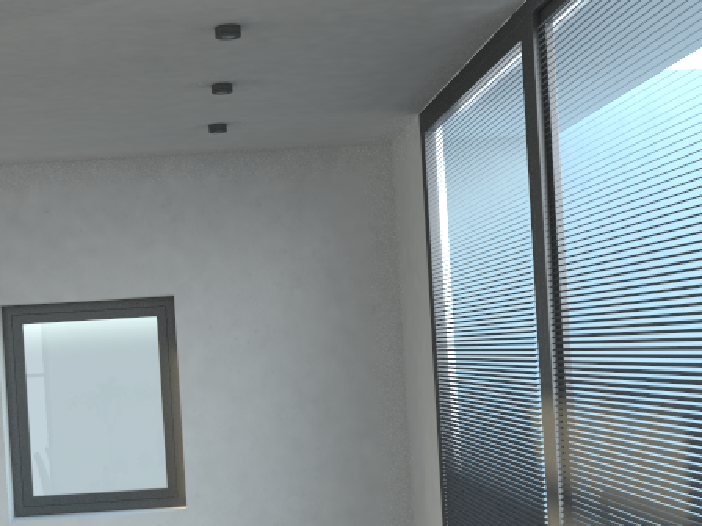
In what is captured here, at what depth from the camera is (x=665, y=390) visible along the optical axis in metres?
3.18

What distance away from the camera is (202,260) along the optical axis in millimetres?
7034

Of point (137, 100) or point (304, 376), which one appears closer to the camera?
point (137, 100)

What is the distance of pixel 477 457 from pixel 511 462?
2.18 feet

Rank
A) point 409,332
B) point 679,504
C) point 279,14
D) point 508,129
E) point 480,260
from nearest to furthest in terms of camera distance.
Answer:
point 679,504 → point 279,14 → point 508,129 → point 480,260 → point 409,332

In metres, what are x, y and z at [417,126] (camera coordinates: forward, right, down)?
(6.34, 0.29, -0.61)

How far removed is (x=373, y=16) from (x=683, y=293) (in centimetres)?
162

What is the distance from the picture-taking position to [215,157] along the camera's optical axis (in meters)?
7.08

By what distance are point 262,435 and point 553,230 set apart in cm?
316

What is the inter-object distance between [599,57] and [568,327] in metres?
0.82

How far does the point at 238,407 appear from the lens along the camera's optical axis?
700cm

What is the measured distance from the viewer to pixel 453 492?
5.90 m

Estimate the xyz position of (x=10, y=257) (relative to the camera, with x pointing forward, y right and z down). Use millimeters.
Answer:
(6927, -1717, -30)

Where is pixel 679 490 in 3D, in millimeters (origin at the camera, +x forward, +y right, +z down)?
(3112, 726, 507)

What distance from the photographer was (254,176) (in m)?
7.09

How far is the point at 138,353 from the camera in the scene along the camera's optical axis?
718 cm

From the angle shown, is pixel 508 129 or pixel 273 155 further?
pixel 273 155

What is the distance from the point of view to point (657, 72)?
10.7 ft

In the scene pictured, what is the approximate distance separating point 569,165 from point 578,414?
2.30 ft

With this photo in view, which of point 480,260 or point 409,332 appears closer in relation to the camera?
point 480,260

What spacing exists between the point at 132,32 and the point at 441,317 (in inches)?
88.3

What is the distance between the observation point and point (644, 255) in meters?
3.39

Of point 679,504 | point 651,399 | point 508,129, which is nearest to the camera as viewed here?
point 679,504
